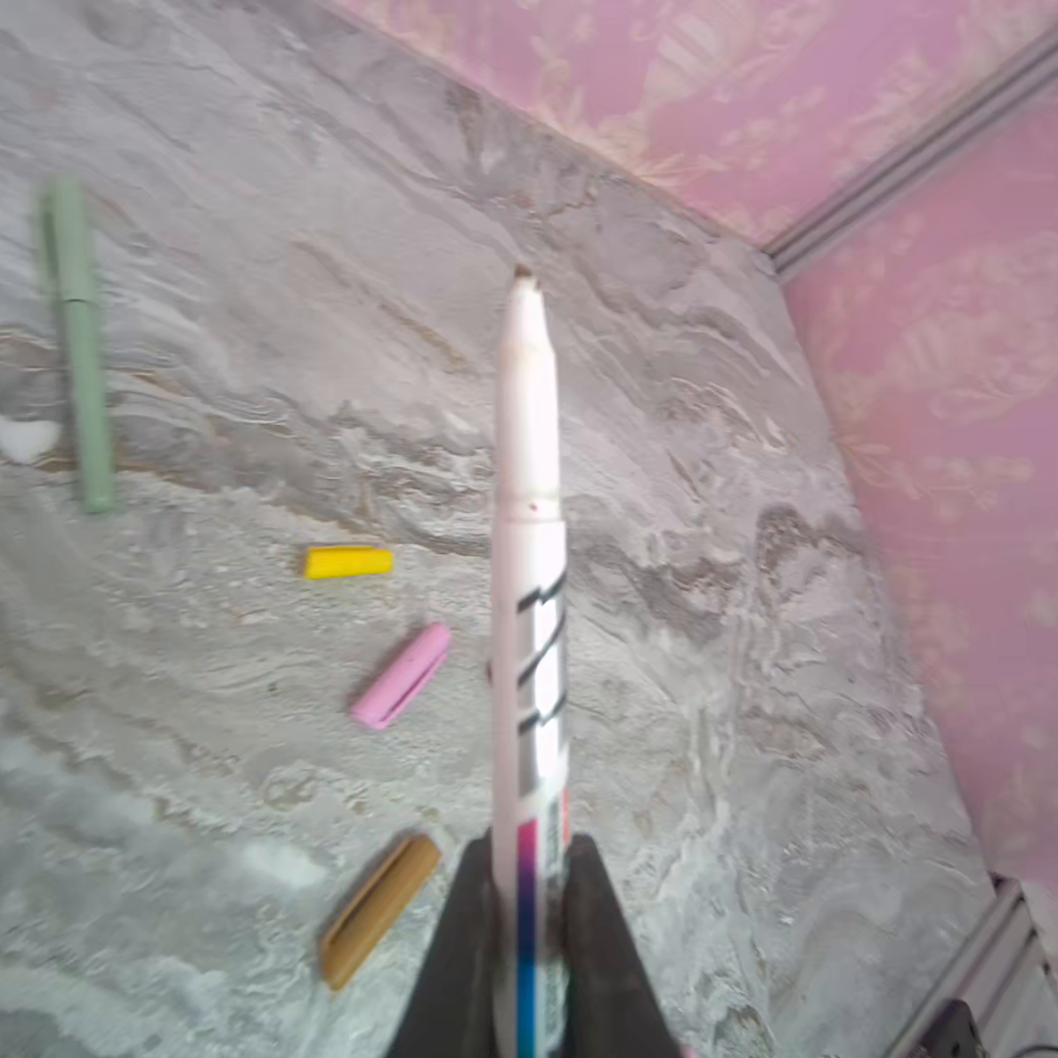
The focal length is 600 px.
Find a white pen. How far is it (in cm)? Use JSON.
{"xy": [533, 826], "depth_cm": 7.9}
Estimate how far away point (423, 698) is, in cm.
28.7
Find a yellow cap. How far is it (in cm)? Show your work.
Position in the image: (330, 562)
Edges: (305, 561), (392, 561)
Apparent span = 392 - 305 = 87 px
True span: about 3.9 cm
Depth = focal length * true span / apparent span = 600 * 3.9 / 87 = 26.9 cm
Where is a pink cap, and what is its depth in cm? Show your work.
Position in the image: (413, 665)
Edges: (363, 722), (448, 630)
Apparent span = sqrt((448 - 363)^2 + (722 - 630)^2) = 125 px
True span: about 5.5 cm
Depth = focal length * true span / apparent span = 600 * 5.5 / 125 = 26.4 cm
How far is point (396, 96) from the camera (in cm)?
41.9
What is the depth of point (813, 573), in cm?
56.6
